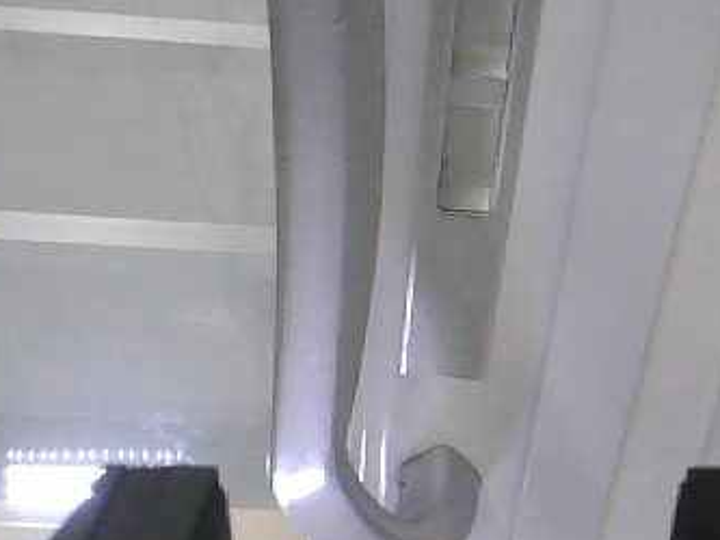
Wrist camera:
The estimated depth of pixel (347,266) from the camera is 24.0 centimeters.
The distance between the lens and pixel (409,29) is 26.0 centimeters.
The curved grey pull handle @ (329,206) sits 23.0 centimeters from the camera.
Measured from the camera, pixel (578,193) is 29.0 centimeters away.
Pixel (347,266) lies at a distance from the curved grey pull handle @ (329,206) of about 1.7 centimeters.
The distance between the lens and pixel (569,538) is 37.5 centimeters.
